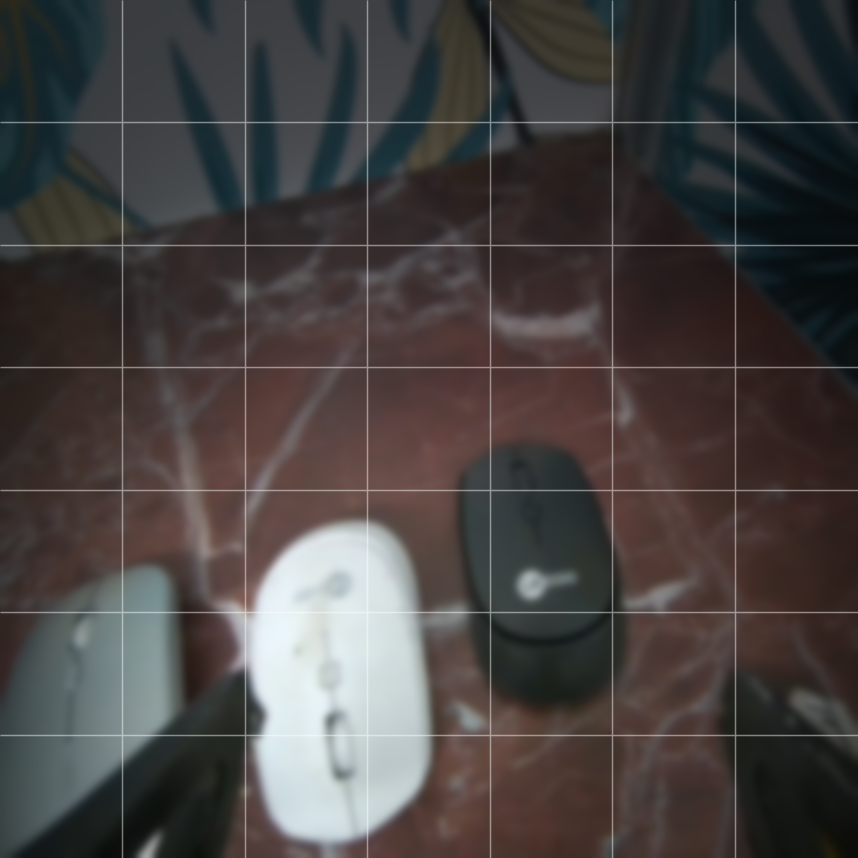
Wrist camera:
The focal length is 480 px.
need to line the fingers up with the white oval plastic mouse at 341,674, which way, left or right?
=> Left
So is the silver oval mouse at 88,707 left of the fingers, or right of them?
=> Left
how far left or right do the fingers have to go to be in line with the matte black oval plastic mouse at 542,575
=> 19 millimeters to the right
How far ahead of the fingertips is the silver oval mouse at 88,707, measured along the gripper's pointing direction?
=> 40 millimeters
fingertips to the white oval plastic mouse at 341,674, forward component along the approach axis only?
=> 44 millimeters
